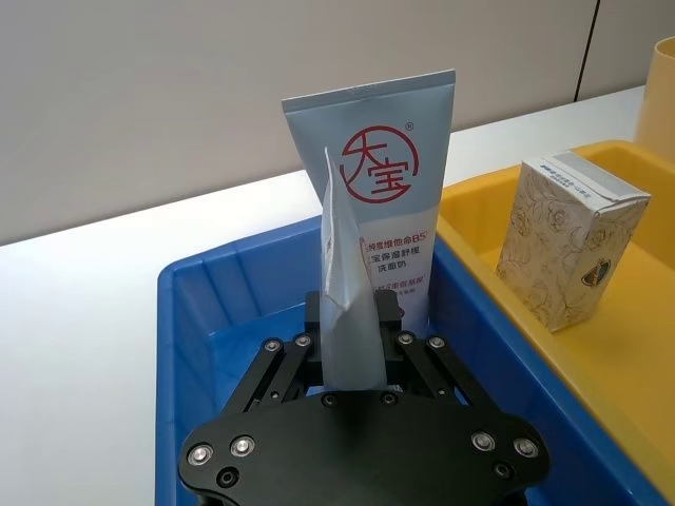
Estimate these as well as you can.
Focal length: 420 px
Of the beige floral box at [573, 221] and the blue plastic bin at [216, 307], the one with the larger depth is the blue plastic bin.
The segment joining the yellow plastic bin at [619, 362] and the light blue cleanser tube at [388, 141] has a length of 20.4 cm.
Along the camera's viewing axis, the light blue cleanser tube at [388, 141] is 17.8 cm out.
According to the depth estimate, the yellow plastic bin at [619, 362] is 25.2 cm from the camera.
